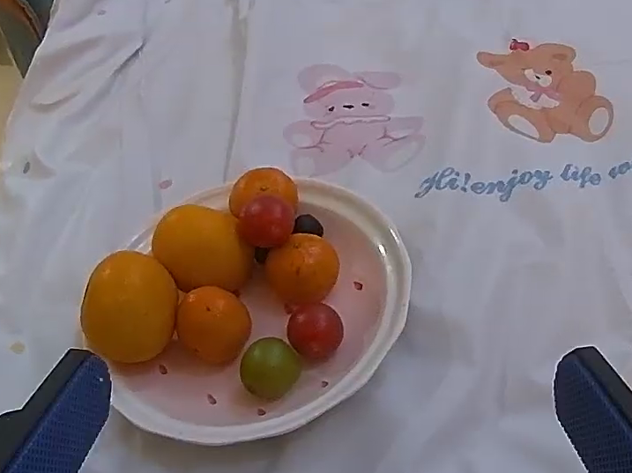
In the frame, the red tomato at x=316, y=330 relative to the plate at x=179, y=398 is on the right.
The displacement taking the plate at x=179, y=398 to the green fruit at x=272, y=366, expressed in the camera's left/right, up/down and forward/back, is 0.05 m right, 0.02 m up and 0.01 m back.
